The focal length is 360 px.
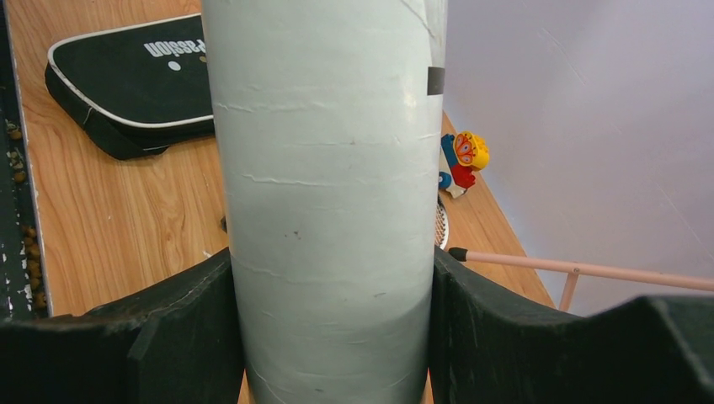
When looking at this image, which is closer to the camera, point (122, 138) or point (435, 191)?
point (435, 191)

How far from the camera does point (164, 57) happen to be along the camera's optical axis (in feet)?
1.079

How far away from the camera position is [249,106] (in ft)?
0.245

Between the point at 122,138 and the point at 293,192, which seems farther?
the point at 122,138

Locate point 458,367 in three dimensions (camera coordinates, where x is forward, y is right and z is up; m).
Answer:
(0.085, 0.025, -0.040)

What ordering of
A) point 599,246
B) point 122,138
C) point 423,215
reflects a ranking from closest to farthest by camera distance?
point 423,215 < point 122,138 < point 599,246

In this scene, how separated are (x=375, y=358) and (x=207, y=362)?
43mm

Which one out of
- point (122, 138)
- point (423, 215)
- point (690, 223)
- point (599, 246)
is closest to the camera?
point (423, 215)

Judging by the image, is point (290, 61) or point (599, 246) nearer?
point (290, 61)

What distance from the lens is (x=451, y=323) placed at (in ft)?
0.300

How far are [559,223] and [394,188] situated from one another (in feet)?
2.336

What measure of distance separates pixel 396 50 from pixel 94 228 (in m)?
0.259

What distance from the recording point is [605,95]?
0.618 metres

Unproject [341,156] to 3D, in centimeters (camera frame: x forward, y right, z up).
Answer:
(7.4, -0.2, 0.9)

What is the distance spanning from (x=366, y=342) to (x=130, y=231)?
0.239 m

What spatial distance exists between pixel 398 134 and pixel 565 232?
71.6 cm

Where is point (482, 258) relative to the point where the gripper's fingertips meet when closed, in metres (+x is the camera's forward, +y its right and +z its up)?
(0.336, 0.180, -0.061)

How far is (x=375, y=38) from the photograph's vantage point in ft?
0.227

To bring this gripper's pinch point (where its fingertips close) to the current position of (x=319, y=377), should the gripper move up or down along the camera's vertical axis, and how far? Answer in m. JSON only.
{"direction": "down", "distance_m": 0.026}

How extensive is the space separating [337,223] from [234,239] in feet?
0.096

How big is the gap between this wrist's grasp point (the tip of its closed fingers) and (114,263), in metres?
0.184

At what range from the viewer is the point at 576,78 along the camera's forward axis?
645mm

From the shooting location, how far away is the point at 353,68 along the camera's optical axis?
7.0 cm

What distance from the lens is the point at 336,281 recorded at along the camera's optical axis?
0.081 m

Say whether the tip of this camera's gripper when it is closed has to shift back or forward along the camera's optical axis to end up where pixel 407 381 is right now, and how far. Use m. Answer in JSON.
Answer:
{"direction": "back", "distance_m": 0.051}

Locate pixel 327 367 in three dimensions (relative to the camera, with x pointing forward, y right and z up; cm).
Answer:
(8.8, -0.6, -4.1)

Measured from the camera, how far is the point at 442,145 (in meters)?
0.619
